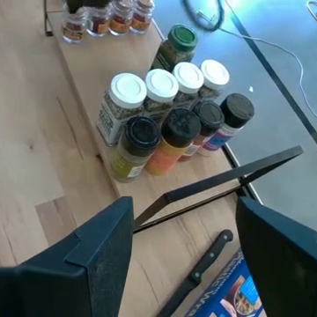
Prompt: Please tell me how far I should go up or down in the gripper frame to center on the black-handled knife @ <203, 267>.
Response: down 245 mm

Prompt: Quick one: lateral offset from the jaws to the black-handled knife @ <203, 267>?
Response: right 54 mm

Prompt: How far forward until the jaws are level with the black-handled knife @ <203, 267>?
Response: 245 mm

